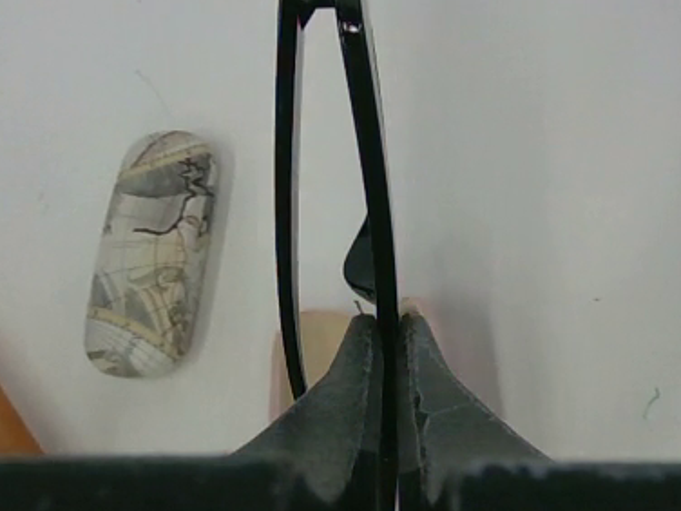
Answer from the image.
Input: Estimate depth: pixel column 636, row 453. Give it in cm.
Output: 32.9
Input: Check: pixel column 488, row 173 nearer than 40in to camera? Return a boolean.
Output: true
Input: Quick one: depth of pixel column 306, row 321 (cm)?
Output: 37.6
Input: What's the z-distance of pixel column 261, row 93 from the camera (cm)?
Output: 49.1
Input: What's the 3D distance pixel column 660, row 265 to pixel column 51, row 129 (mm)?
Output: 443
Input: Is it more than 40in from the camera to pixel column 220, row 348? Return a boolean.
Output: false
